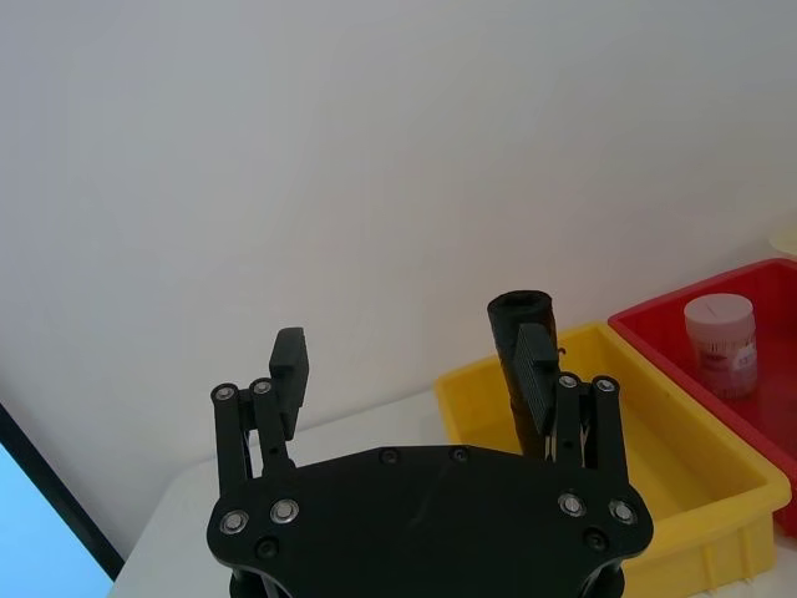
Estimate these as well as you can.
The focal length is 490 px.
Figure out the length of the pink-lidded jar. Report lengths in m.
0.093
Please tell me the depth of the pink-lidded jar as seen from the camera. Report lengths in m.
0.402
